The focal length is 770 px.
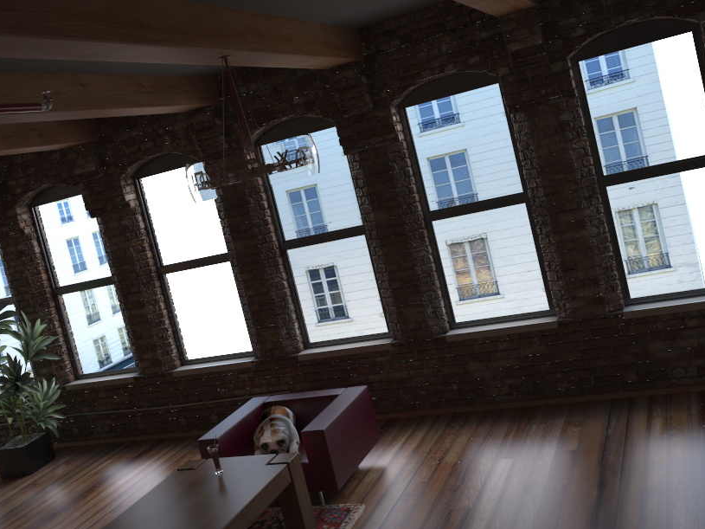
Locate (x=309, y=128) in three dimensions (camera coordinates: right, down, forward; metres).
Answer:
(-0.39, -1.23, 6.89)

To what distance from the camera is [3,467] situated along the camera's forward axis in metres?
7.99

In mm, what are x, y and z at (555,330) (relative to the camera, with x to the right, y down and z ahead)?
(1649, 529, 6297)

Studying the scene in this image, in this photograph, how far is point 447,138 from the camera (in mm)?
6475

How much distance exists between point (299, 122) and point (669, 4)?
3.19m

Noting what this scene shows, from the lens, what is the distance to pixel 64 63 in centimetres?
487

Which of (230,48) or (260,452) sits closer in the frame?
(230,48)

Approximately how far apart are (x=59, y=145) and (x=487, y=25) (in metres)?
4.09

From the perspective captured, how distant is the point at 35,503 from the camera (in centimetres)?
708

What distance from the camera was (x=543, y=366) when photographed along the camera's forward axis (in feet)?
21.0

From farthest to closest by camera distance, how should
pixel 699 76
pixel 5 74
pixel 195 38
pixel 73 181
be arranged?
pixel 73 181 > pixel 699 76 > pixel 5 74 > pixel 195 38

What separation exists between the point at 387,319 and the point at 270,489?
8.28 feet

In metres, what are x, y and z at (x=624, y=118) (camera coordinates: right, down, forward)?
(2.11, -1.14, 5.92)

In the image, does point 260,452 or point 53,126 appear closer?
point 260,452

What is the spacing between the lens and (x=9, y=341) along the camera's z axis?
29.2 ft

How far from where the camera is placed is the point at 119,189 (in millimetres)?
7585

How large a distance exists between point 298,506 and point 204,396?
9.66ft

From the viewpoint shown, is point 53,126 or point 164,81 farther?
point 53,126

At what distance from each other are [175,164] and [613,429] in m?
4.63

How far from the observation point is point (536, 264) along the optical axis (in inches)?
252

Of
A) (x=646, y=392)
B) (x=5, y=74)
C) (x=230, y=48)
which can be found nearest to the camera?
(x=230, y=48)

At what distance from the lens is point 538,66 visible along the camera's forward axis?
228 inches

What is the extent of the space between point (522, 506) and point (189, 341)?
4150 mm
